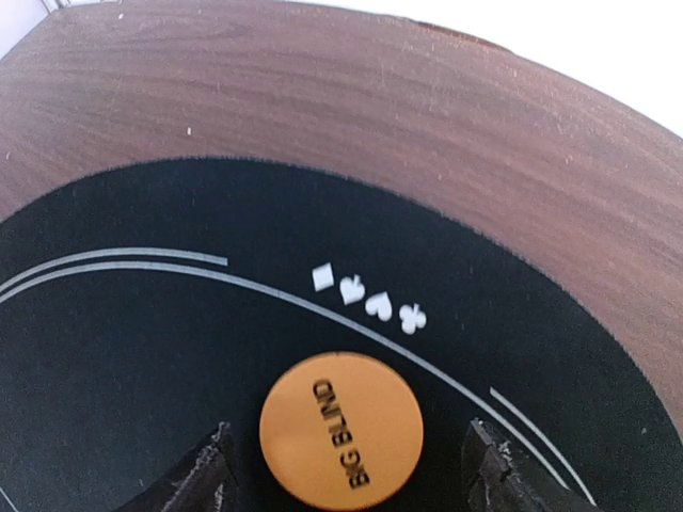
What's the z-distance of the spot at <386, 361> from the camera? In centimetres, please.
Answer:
11.0 cm
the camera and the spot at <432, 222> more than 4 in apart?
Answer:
yes
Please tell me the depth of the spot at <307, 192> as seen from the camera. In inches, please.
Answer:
5.4 in
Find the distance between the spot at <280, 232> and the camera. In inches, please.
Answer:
5.1 in
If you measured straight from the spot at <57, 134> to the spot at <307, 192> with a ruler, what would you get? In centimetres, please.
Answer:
17.7 cm
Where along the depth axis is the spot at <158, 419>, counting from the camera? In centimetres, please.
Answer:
10.3 cm
